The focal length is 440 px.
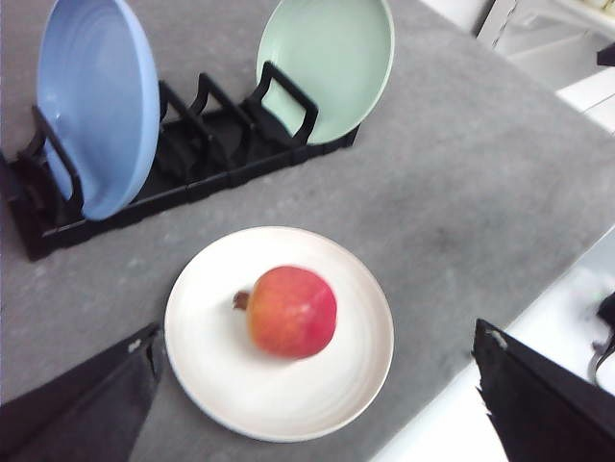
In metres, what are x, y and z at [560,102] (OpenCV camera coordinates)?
(0.473, -0.251, 0.862)

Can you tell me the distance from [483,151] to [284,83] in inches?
13.25

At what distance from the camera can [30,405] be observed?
8.1 centimetres

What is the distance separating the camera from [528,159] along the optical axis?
2.303ft

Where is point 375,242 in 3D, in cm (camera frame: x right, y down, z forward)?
(6.5, 1.4, 51.1)

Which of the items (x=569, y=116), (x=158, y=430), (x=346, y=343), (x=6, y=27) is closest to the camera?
(x=158, y=430)

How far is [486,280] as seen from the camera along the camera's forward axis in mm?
513

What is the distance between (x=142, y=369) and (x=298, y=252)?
35.3 centimetres

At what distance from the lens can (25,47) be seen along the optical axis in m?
0.58

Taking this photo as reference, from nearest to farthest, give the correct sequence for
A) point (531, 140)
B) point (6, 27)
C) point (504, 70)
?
point (6, 27)
point (531, 140)
point (504, 70)

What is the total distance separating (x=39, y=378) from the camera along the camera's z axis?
33.6cm

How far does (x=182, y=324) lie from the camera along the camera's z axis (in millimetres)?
377

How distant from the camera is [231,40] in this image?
0.72 m

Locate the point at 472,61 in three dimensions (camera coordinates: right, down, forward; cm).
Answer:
(30.8, -34.2, 88.8)

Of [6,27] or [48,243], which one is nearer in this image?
[48,243]

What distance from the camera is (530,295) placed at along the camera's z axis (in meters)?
0.51

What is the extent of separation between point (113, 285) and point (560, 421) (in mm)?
393

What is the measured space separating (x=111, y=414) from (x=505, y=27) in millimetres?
1841

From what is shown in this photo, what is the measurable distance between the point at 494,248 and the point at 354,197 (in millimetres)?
188

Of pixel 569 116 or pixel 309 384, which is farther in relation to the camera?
pixel 569 116

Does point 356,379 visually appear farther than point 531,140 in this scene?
No

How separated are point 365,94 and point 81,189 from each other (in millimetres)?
320

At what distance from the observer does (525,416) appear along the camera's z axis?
97 millimetres
